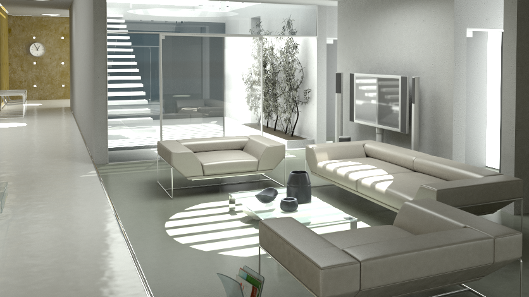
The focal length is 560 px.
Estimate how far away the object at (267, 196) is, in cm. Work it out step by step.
Edges: (259, 201), (276, 189)
Physical span: about 21.2 cm
Span in the image = sqrt((276 - 259)^2 + (201 - 189)^2) = 21 px
Distance from the camera = focal length * physical span / span in the image = 560 * 21.2 / 21 = 565.3 cm
